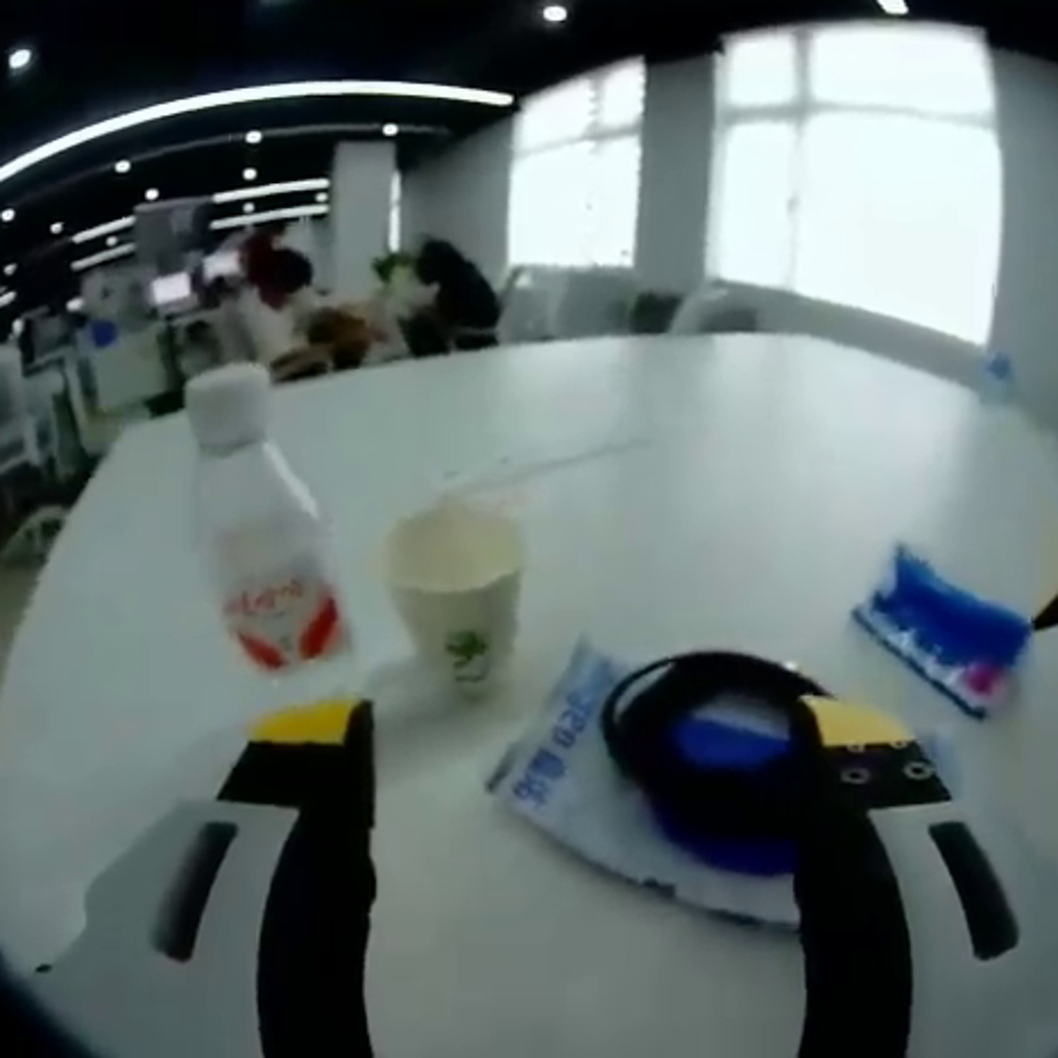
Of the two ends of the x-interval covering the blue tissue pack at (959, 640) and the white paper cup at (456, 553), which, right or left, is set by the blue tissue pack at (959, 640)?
right
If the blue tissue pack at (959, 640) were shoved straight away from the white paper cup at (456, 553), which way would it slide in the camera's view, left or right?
right
